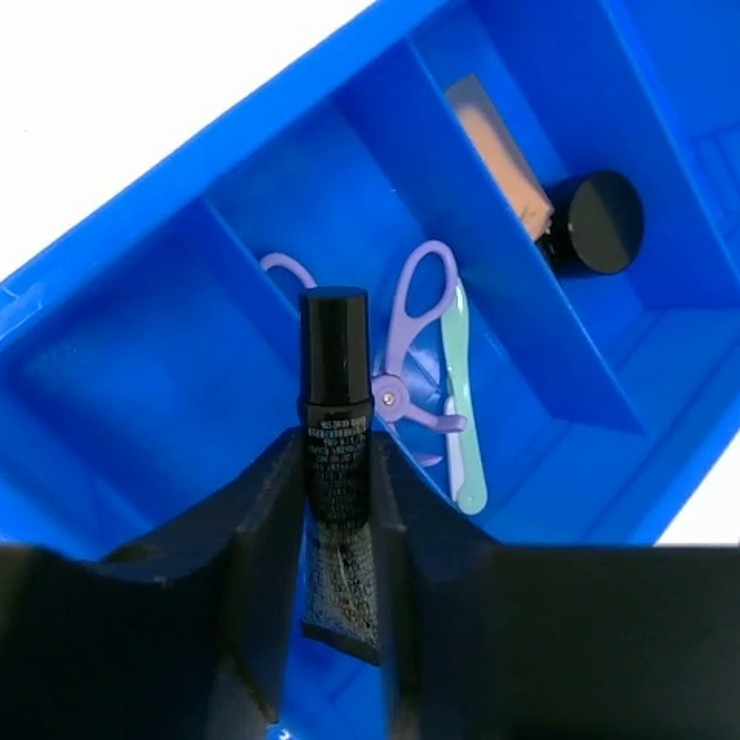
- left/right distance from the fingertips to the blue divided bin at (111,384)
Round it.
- 0.08 m left.
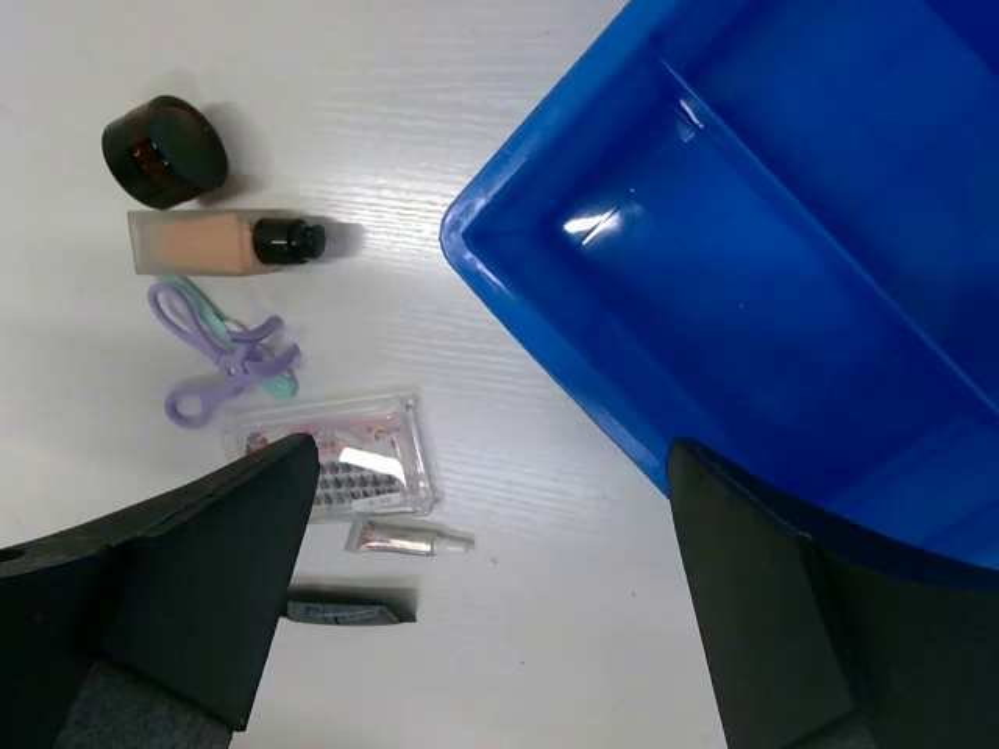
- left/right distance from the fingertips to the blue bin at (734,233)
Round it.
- 0.10 m right.
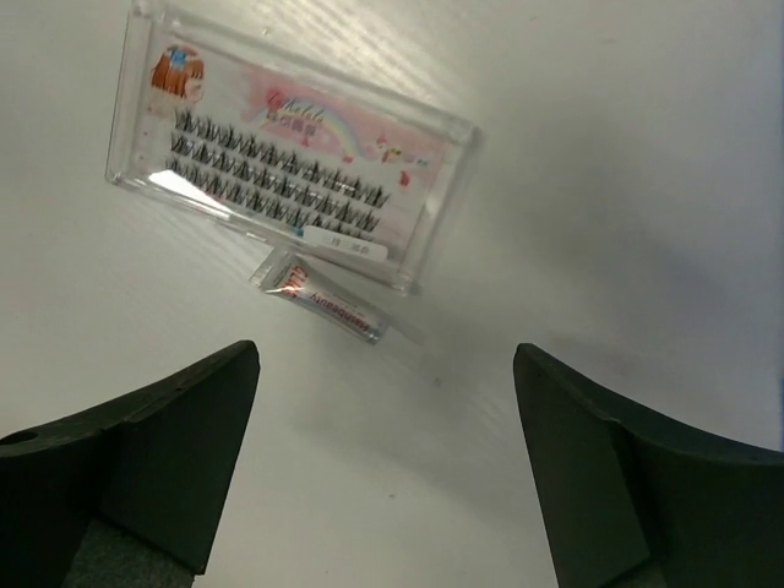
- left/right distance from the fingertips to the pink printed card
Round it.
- 0.03 m left.
